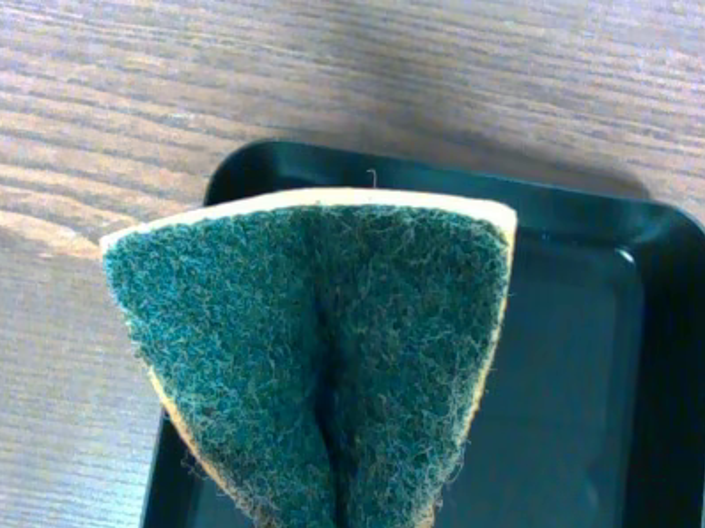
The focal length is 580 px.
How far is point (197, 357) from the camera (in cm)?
7.6
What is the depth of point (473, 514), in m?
0.229
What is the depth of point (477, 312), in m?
0.074
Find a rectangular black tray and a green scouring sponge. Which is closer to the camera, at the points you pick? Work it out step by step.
Rectangular black tray: pixel (567, 521), depth ≈ 23.0 cm
Green scouring sponge: pixel (312, 298), depth ≈ 8.0 cm
Depths: 8.0 < 23.0
Closer to the camera: green scouring sponge
